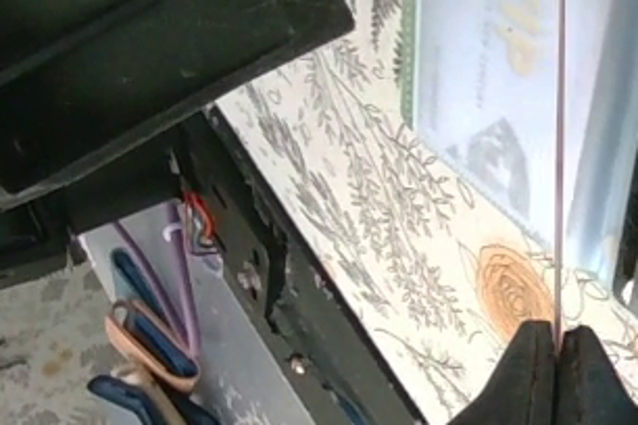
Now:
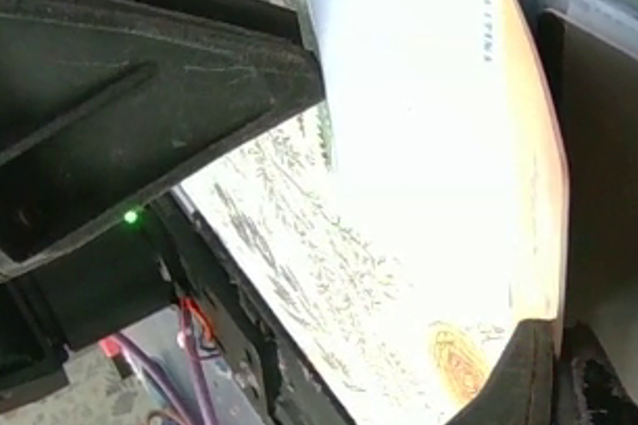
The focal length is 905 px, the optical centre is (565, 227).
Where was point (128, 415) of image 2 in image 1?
[57, 302]
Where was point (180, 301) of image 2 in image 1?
[184, 195]
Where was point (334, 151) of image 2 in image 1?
[410, 67]
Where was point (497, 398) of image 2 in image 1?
on the gripper
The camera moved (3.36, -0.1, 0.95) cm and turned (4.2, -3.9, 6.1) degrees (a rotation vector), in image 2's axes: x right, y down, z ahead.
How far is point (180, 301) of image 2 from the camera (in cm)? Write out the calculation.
Match in image 1: (184, 195)
Lens distortion: small
Without the rotation = (184, 195) rotated by (-4.2, 3.9, -6.1) degrees = (256, 298)
Parallax in x = 256 - 180 = 76 px
Pixels from centre = 256 - 565 = -309 px
Depth = (focal length * move right - pixels from centre * move ahead) / parallax = (905 * 3.36 - (-309) * 0.95) / 76 = (3040.8 - (-293.55)) / 76 = 3334.35 / 76 = 43.9 cm
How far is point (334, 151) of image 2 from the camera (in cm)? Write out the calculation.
Match in image 1: (410, 67)
Lens distortion: small
Without the rotation = (410, 67) rotated by (-4.2, 3.9, -6.1) degrees = (462, 150)
Parallax in x = 462 - 334 = 128 px
Pixels from centre = 462 - 565 = -103 px
Depth = (focal length * move right - pixels from centre * move ahead) / parallax = (905 * 3.36 - (-103) * 0.95) / 128 = (3040.8 - (-97.85)) / 128 = 3138.65 / 128 = 24.5 cm
